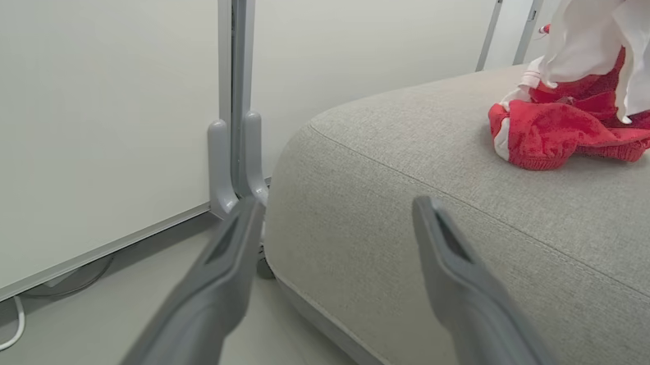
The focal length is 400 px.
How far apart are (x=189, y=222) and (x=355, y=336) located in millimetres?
495

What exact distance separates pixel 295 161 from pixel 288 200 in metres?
0.050

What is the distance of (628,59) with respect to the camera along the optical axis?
1.083ft

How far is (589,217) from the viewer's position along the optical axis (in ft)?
1.068

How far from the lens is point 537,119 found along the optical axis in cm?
36.3

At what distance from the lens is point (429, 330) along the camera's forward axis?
39.0 cm

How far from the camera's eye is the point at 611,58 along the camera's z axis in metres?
0.346

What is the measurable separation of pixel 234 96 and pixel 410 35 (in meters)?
0.561

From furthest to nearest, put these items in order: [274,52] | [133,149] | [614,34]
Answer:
1. [274,52]
2. [133,149]
3. [614,34]

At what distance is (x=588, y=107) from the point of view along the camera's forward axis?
377 millimetres

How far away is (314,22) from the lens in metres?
0.783

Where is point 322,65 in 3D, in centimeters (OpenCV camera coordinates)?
(-0.4, -24.9, 84.9)

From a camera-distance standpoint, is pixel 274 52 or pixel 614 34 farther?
pixel 274 52

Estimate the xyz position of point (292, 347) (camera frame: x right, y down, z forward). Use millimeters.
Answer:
(-47, 248, 604)

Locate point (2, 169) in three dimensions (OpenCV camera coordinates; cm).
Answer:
(-39.0, -1.6, 49.4)

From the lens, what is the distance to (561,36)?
0.350m

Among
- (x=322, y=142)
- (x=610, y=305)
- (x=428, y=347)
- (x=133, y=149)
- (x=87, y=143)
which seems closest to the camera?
(x=610, y=305)

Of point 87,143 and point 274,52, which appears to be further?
point 274,52

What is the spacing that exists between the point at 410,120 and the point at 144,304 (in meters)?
0.503

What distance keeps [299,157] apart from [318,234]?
98 millimetres

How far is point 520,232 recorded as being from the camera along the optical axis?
33.1 centimetres

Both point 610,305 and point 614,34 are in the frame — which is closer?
point 610,305

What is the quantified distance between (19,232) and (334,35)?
2.096 ft
